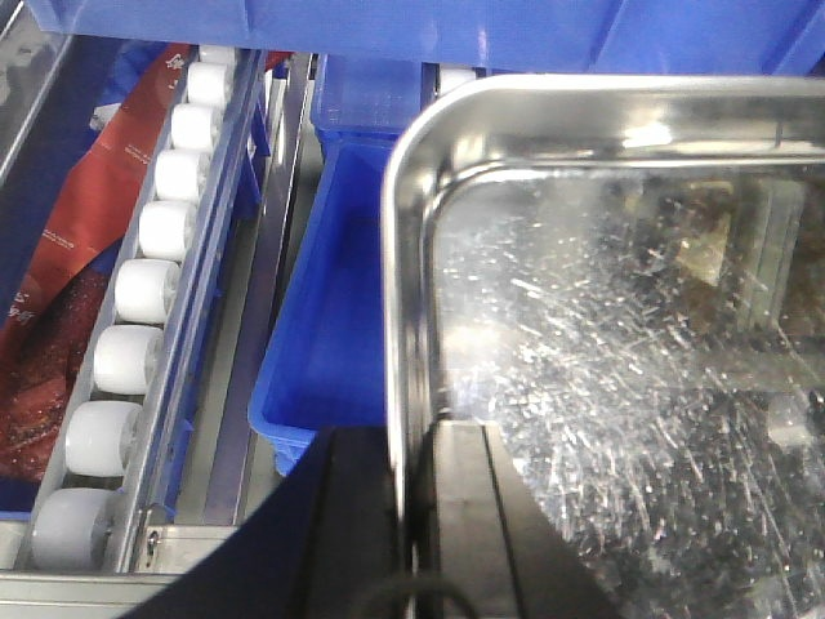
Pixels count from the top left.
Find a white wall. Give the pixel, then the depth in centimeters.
Not found
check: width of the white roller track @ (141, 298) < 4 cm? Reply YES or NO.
YES
